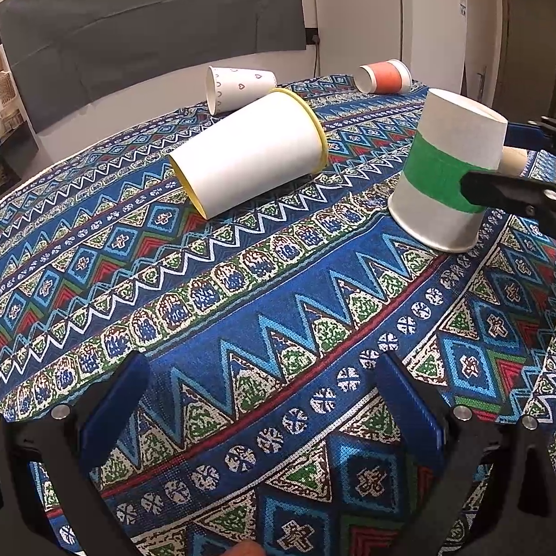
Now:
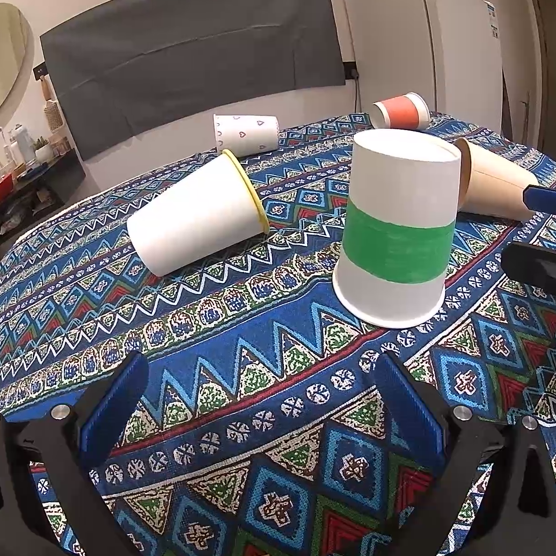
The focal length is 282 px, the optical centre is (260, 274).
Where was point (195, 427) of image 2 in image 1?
[325, 368]
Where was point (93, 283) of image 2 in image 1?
[108, 240]
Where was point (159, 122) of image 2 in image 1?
[116, 87]
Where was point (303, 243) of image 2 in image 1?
[348, 184]
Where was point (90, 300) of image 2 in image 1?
[111, 258]
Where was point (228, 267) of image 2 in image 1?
[283, 206]
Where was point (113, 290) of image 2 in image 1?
[142, 243]
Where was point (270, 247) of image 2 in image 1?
[319, 187]
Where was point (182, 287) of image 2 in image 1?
[238, 229]
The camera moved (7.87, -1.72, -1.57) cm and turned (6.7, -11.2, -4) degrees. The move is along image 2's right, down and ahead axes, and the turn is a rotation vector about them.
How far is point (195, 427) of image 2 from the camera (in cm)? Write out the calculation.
Match in image 1: (325, 368)
Lens distortion: too large to triangulate
Depth ≈ 12.0 cm
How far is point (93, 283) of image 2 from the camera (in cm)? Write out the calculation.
Match in image 1: (108, 240)
Lens distortion: too large to triangulate
Depth ≈ 22.7 cm
